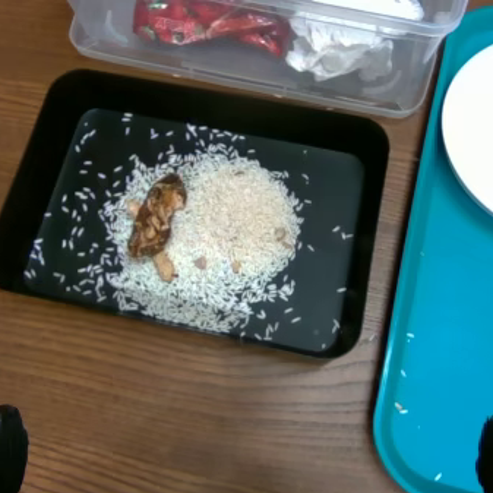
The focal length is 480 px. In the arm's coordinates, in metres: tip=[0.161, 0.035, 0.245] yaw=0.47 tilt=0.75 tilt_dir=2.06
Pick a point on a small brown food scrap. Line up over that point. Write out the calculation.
Small brown food scrap: at (167, 198)
Spot straight below the gripper: (257, 417)
Offset right in the image ≈ -0.070 m
Offset up in the image ≈ 0.160 m
Image right, in the arm's axes = (cos(yaw), sin(yaw)) = (cos(0.47), sin(0.47)) = (0.892, 0.453)
Image up, in the arm's axes = (-sin(yaw), cos(yaw)) = (-0.453, 0.892)
Move = offset right * image right + offset up * image up = -0.070 * (0.892, 0.453) + 0.160 * (-0.453, 0.892) = (-0.135, 0.111) m
New position = tip + move = (0.161, 0.035) + (-0.135, 0.111) = (0.026, 0.146) m
Length of the move = sqrt((-0.135)^2 + 0.111^2) = 0.175 m
Already lined up (within 0.02 m)? 0.175 >= 0.02, so no
